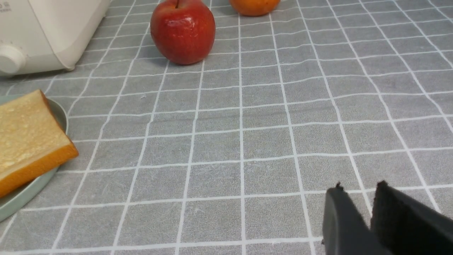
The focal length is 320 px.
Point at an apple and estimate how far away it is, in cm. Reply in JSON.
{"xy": [183, 22], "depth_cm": 37.7}
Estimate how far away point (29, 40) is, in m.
0.381
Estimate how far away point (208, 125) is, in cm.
33.4
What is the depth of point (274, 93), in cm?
36.3
